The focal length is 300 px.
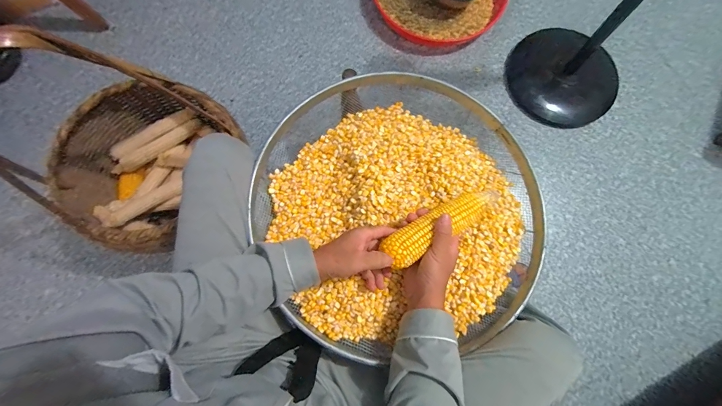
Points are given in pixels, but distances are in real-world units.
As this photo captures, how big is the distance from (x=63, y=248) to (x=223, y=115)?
0.671 metres

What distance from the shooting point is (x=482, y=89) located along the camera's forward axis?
1015mm

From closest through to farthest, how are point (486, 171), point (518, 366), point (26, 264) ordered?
point (518, 366)
point (486, 171)
point (26, 264)

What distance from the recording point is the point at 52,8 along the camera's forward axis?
1.019 meters

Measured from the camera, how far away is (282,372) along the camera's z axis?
0.407 meters

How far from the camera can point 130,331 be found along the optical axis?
31.9 cm

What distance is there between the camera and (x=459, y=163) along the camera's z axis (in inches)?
22.75

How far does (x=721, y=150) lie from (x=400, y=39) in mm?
1100

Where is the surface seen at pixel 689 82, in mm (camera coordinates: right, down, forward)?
(1112, -407, 1026)

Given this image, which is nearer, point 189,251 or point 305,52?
point 189,251

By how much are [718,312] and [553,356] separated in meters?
0.902

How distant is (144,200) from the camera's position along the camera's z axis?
27.71 inches

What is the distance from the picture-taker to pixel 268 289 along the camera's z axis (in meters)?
0.417

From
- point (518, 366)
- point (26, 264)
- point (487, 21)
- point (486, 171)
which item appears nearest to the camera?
point (518, 366)

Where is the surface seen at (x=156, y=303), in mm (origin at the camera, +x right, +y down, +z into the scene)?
(-247, 122, 367)

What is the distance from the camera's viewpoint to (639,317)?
87.2 cm

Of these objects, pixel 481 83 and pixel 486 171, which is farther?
pixel 481 83

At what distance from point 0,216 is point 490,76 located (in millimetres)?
1532

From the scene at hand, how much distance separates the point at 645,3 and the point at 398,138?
48.57 inches

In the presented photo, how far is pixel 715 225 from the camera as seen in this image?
93.2cm

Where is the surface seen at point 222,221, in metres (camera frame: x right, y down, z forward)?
(-0.202, 0.027, 0.444)

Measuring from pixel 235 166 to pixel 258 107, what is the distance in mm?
586

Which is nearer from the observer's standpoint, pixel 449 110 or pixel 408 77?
pixel 408 77
